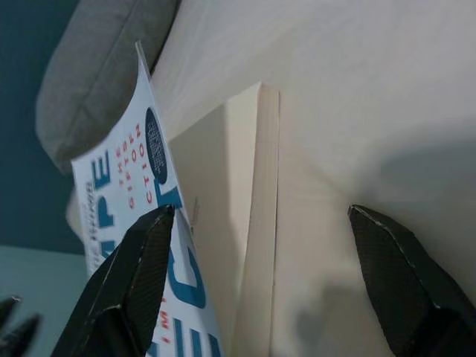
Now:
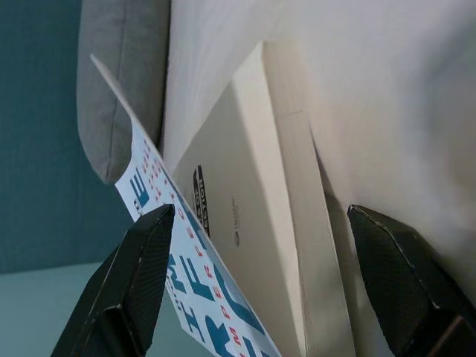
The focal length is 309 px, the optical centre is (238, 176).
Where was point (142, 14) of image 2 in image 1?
[145, 20]
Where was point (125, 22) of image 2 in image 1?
[127, 20]
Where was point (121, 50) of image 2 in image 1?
[114, 43]
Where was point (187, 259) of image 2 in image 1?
hidden
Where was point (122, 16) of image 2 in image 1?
[126, 14]
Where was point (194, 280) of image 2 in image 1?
hidden
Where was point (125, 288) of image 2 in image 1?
on the gripper
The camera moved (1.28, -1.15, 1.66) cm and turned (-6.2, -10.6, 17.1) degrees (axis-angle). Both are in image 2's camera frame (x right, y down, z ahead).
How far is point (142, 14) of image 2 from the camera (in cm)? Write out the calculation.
Same point in image 1: (145, 20)
Lens distortion: small
Without the rotation = (145, 20) rotated by (6.2, 10.6, -17.1) degrees = (154, 12)
Disparity in x = 154 − 142 = 12 px
Pixels from centre = 154 − 238 = -84 px
Depth = (focal length × move right − pixels from centre × move ahead) / disparity = (309 × 1.28 − (-84) × 1.66) / 12 = (395.52 − (-139.44)) / 12 = 534.96 / 12 = 44.6 cm
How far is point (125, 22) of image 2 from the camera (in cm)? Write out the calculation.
Same point in image 1: (127, 20)
Lens distortion: small
Without the rotation = (127, 20) rotated by (6.2, 10.6, -17.1) degrees = (138, 19)
Disparity in x = 138 − 125 = 13 px
Pixels from centre = 138 − 238 = -100 px
Depth = (focal length × move right − pixels from centre × move ahead) / disparity = (309 × 1.28 − (-100) × 1.66) / 13 = (395.52 − (-166)) / 13 = 561.52 / 13 = 43.2 cm
